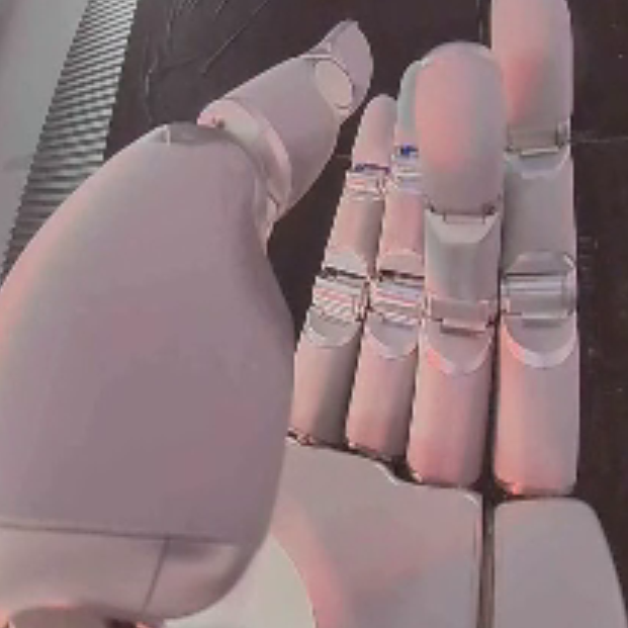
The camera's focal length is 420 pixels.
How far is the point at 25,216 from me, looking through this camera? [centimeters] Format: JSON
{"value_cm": 124}
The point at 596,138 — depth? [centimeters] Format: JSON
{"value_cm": 57}
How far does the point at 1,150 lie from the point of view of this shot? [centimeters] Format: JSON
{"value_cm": 128}
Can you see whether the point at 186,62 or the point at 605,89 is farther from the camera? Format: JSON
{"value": "point at 186,62"}
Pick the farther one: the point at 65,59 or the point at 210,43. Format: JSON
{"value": "point at 65,59"}
